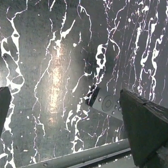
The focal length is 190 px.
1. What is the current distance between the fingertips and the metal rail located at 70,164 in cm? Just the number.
26.5
